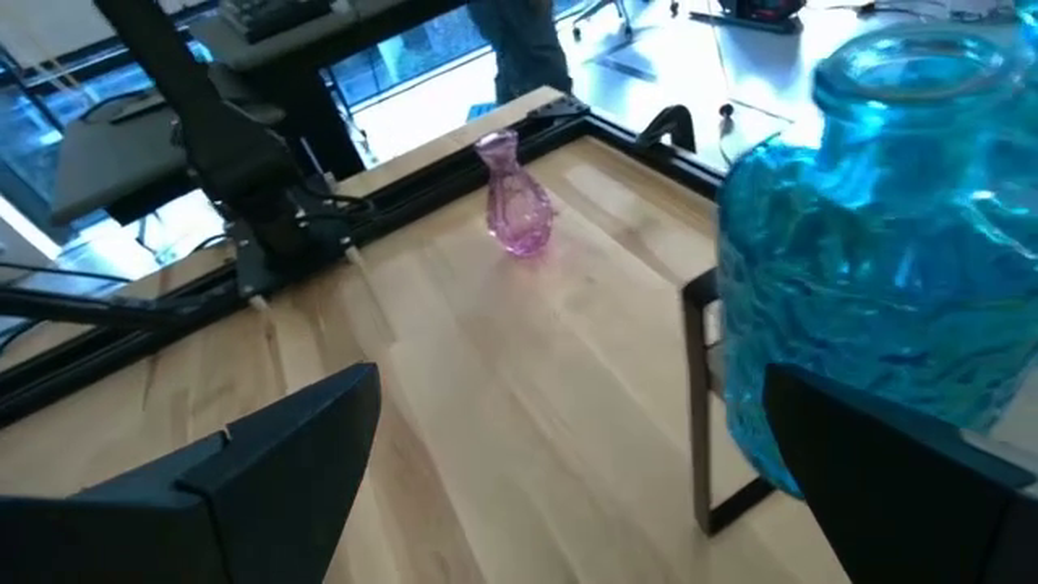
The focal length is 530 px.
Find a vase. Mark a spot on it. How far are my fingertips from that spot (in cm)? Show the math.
Where the fingertips would meet: pixel (580, 381), depth: about 10.9 cm
Vase: pixel (521, 213), depth: about 46.6 cm
Ahead = object depth - fingertip depth = 46.6 - 10.9 = 35.7 cm
Right of the fingertips: about -1.8 cm
Down from the fingertips: about -8.8 cm
Distance = sqrt(ahead^2 + right^2 + down^2) = sqrt(35.7^2 + (-1.8)^2 + (-8.8)^2) = 36.8 cm
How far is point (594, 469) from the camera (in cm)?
32.1
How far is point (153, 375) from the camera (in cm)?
50.7
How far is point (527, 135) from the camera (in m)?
0.653
